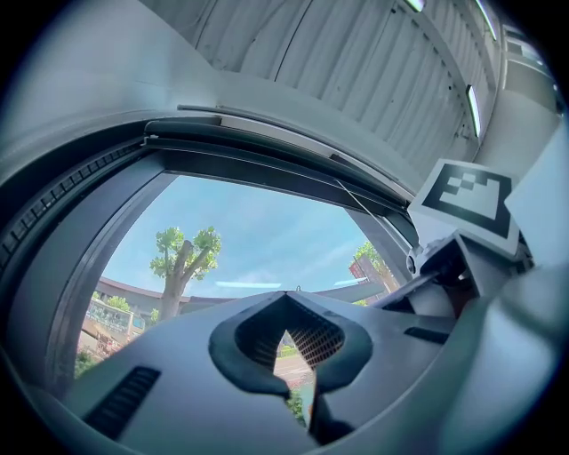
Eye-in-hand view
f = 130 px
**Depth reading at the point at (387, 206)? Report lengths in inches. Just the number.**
14.4

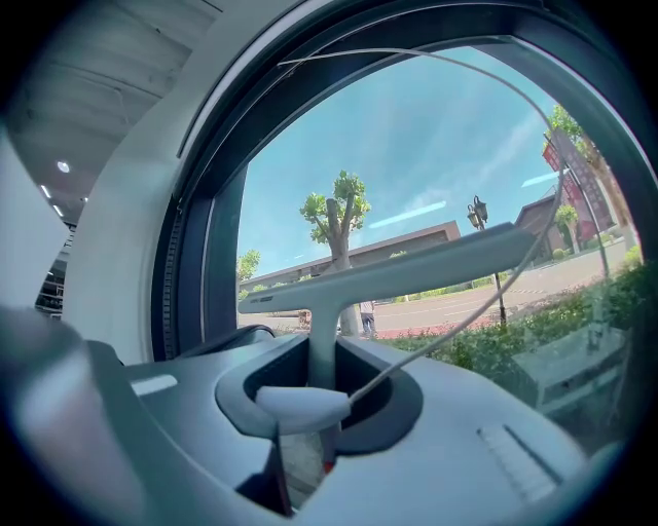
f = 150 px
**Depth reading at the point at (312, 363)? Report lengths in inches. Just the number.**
3.6

